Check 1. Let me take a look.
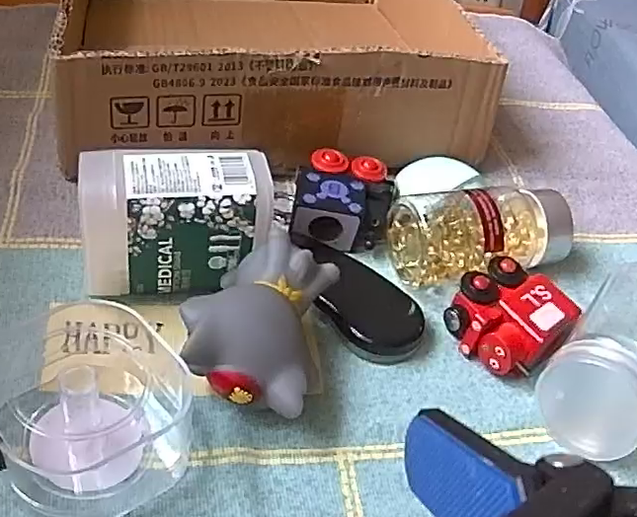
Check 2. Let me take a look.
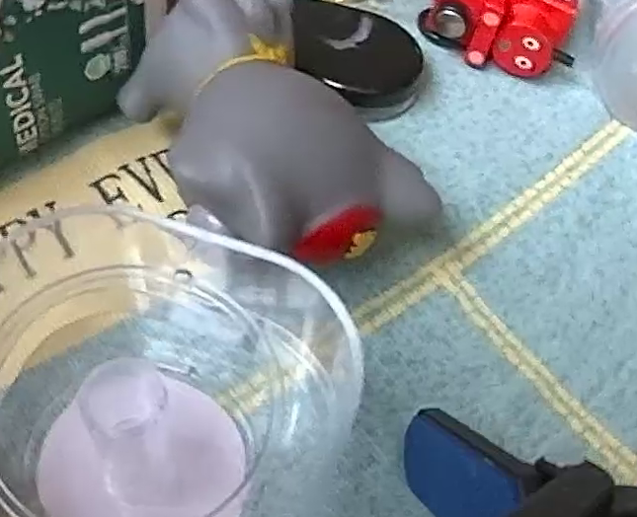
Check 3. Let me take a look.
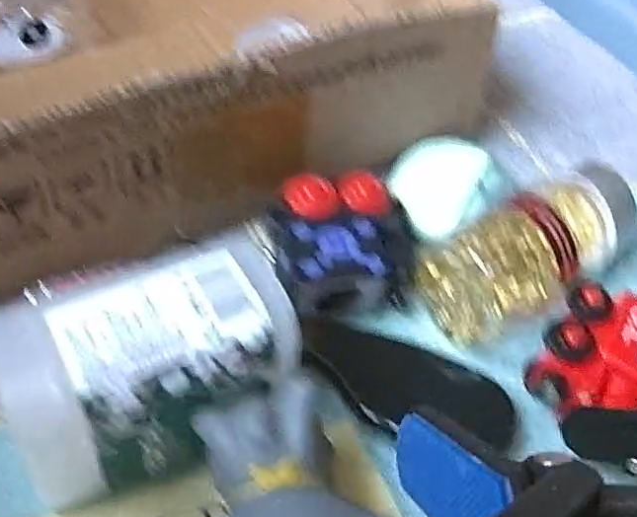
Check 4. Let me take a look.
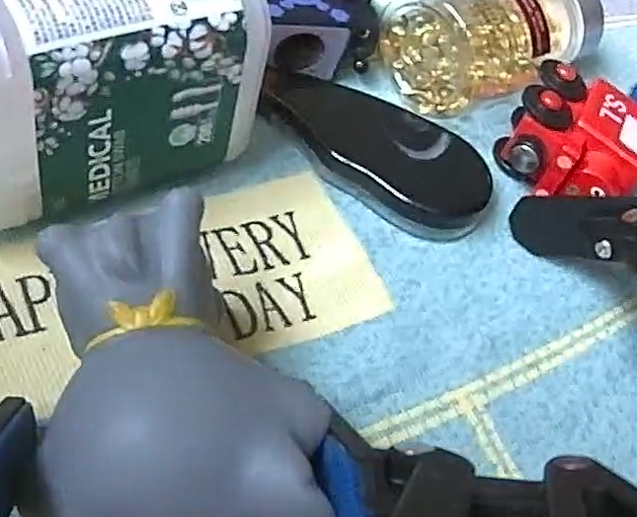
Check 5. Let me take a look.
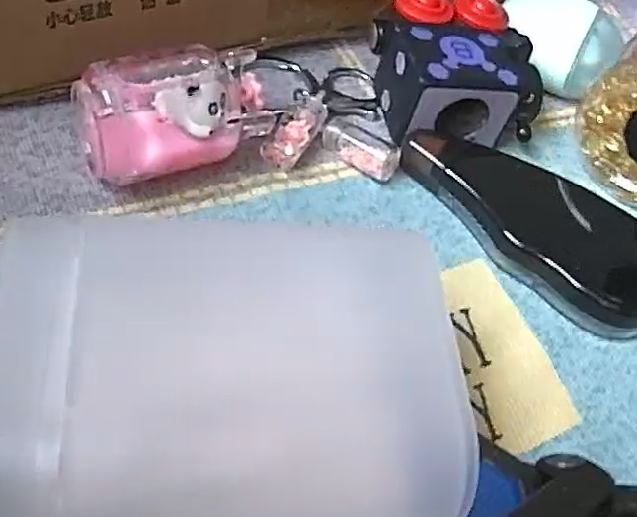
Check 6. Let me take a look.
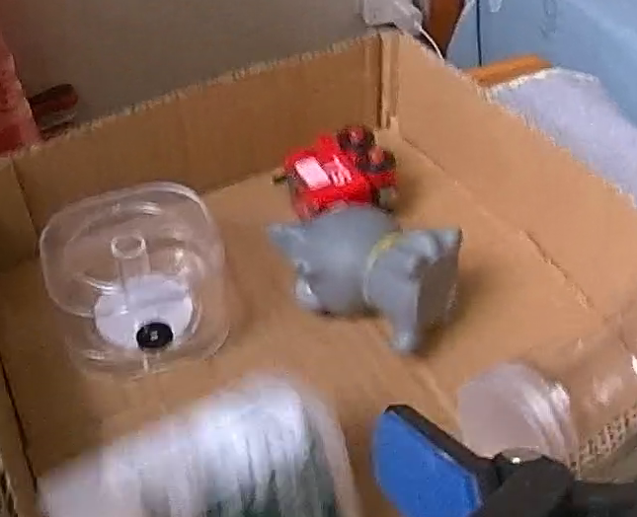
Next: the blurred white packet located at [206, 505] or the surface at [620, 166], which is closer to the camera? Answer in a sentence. The blurred white packet located at [206, 505] is closer.
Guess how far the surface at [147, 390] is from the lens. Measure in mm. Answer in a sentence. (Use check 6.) It's about 284 mm away.
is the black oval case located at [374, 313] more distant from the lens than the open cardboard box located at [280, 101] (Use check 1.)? no
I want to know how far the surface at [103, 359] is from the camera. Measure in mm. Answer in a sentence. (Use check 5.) It's 112 mm away.
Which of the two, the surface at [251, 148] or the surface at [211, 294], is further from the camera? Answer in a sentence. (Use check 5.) The surface at [251, 148] is further away.
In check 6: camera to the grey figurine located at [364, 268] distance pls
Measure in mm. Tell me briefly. About 287 mm from the camera.
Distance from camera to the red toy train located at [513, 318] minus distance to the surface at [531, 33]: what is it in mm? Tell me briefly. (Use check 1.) Something like -327 mm.
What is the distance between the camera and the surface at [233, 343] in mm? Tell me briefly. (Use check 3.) Somewhere near 190 mm.
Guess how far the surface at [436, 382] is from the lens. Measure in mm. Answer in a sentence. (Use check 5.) That's 120 mm.
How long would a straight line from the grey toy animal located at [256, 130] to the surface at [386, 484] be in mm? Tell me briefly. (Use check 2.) About 78 mm.
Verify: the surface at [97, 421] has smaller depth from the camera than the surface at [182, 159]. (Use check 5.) yes
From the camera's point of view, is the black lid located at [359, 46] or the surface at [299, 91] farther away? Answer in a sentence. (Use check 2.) The black lid located at [359, 46] is further away.
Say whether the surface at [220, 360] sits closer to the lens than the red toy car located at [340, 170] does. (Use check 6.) yes
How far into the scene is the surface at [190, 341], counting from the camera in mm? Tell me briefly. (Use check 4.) Approximately 129 mm.
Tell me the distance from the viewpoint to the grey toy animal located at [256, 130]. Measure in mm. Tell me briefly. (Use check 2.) Roughly 144 mm from the viewpoint.
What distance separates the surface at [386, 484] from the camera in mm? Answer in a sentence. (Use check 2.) I'd estimate 151 mm.
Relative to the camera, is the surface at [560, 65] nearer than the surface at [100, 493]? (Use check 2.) no
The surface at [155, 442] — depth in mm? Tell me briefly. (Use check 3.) Estimated at 199 mm.
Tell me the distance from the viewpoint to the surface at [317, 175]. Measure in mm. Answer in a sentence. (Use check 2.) Its depth is about 146 mm.
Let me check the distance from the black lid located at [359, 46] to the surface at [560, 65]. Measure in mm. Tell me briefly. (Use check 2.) About 79 mm apart.
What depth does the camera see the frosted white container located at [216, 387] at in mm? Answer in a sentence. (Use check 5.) The frosted white container located at [216, 387] sits about 113 mm away.
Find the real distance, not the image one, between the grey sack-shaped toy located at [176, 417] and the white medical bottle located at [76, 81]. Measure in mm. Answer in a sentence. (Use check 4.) It's about 80 mm.
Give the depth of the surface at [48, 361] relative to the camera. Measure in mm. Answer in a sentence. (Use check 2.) It's about 143 mm away.
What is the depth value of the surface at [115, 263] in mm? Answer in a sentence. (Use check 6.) Its depth is about 282 mm.
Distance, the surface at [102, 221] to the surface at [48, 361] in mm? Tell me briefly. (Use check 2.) Around 31 mm.
